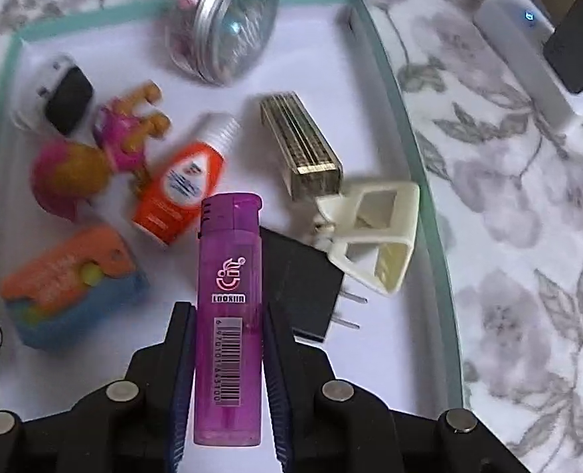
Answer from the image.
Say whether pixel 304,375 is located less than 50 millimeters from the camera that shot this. no
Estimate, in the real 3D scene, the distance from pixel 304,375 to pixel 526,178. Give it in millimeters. 215 millimeters
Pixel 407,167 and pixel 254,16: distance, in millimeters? 114 millimeters
